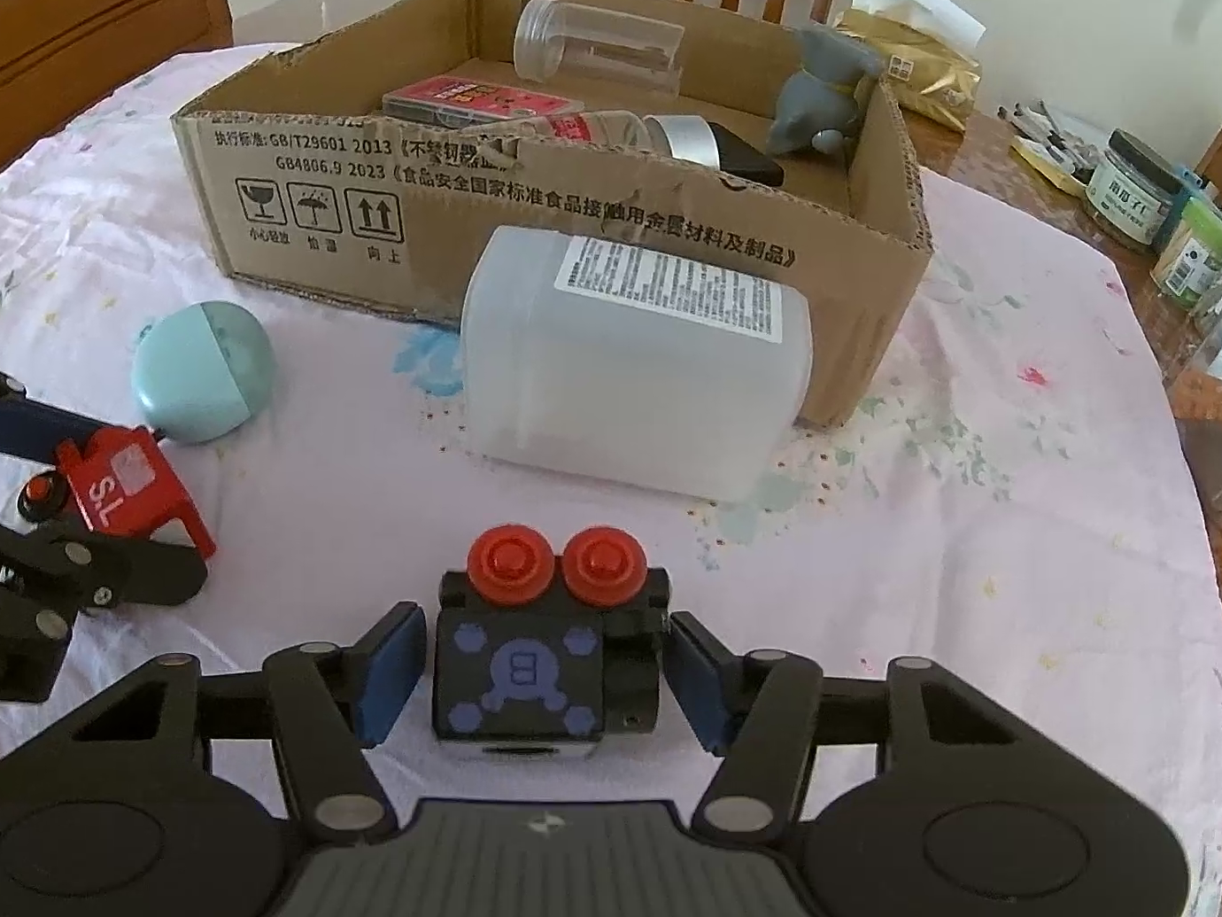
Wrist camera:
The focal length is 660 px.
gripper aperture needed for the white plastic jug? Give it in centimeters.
approx. 8.3 cm
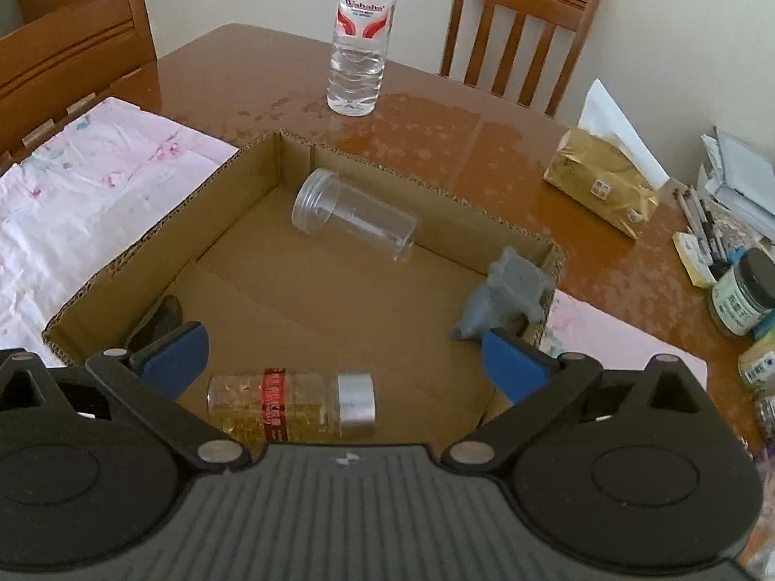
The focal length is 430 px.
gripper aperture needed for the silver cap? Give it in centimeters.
approx. 2.0 cm
